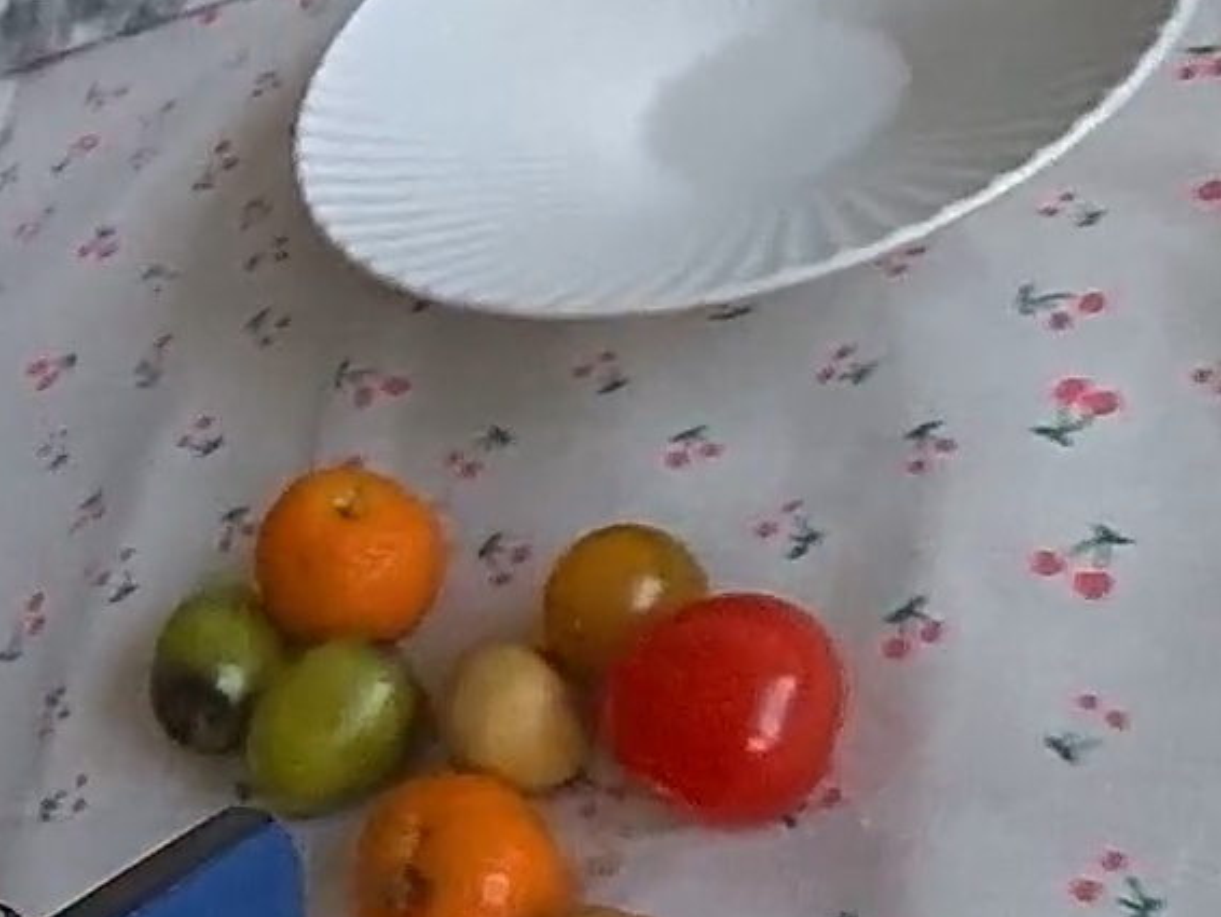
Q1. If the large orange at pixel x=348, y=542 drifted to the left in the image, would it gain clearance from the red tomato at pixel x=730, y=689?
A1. yes

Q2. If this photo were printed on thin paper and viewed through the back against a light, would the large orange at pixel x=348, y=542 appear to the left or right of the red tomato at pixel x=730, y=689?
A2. right

